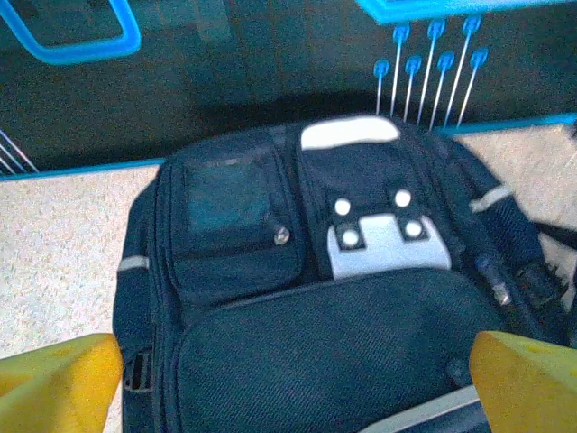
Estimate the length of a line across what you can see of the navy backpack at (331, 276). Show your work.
Actual size ≈ 37.4 cm
Edges: (115, 297), (543, 256)
Apparent size = √((543 − 115)² + (297 − 256)²) = 430 px
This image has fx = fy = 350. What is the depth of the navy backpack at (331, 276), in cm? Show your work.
Distance = focal length × actual size / apparent size = 350 × 37.4 / 430 = 30.4 cm
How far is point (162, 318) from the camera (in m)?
0.279
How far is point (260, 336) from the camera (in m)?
0.251
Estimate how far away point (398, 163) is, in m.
0.360
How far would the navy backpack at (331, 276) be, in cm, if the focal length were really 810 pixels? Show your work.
Distance = focal length × actual size / apparent size = 810 × 37.4 / 430 = 70.5 cm
